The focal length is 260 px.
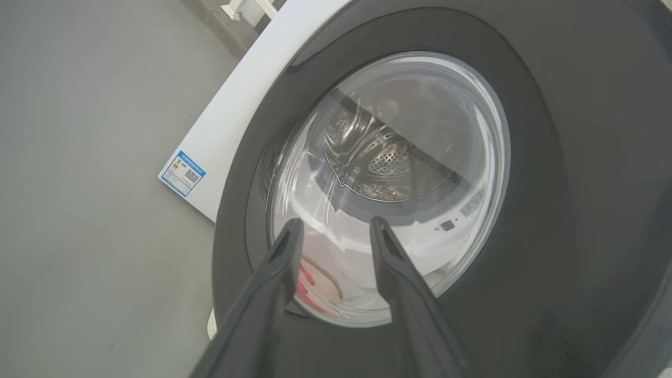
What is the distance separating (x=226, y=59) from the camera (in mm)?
1092

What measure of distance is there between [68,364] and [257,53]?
0.55m

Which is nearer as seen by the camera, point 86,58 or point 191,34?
point 86,58

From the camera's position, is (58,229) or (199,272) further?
(199,272)

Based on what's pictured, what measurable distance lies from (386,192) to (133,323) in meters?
0.52

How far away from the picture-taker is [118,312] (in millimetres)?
427

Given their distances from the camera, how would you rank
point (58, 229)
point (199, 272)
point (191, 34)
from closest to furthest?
point (58, 229) → point (199, 272) → point (191, 34)

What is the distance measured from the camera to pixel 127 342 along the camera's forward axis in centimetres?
41.3

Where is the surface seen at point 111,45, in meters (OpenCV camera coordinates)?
(-0.624, -0.378, 0.695)

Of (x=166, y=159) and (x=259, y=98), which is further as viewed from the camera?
(x=166, y=159)

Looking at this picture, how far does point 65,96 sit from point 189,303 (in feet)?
1.73

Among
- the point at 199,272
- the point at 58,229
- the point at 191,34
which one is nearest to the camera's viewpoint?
the point at 58,229

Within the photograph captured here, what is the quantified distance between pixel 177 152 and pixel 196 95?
39.6 cm

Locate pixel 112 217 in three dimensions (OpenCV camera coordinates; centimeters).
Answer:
(-44.0, 7.3, 49.9)

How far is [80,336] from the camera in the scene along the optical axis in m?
0.37

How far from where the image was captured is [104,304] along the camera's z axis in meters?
0.42

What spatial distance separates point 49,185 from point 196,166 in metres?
0.25

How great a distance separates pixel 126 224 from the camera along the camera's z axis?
512mm

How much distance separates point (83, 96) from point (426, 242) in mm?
841

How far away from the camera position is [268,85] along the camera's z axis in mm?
435

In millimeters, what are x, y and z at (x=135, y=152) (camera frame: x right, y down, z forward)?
(-477, -67, 607)

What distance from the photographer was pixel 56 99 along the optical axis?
1.720ft

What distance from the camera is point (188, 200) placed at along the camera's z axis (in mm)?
615
